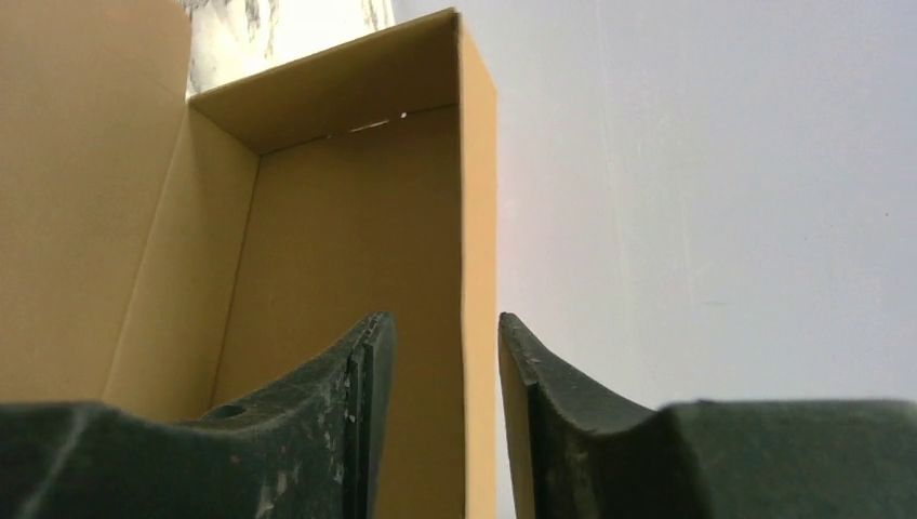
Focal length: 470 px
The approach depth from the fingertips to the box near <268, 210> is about 15.2 centimetres.
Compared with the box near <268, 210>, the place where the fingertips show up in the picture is lower.
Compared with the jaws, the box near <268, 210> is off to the left.
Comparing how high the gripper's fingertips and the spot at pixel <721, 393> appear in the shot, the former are higher.
